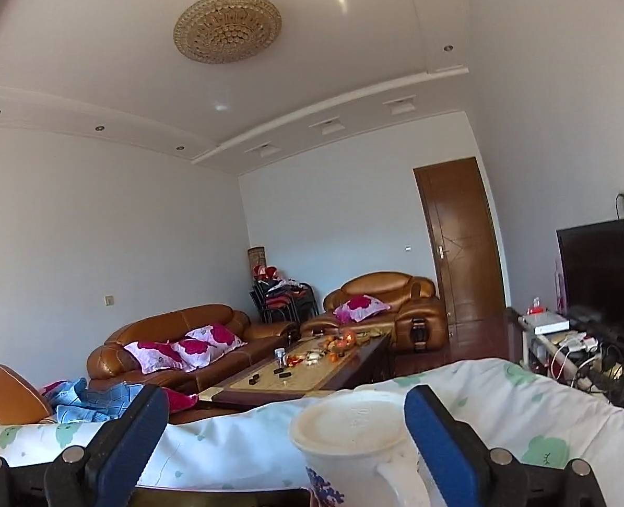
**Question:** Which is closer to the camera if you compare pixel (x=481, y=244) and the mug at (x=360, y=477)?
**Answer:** mug at (x=360, y=477)

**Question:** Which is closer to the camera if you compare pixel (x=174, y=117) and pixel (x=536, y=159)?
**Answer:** pixel (x=536, y=159)

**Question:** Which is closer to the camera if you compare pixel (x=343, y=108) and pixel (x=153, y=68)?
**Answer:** pixel (x=153, y=68)

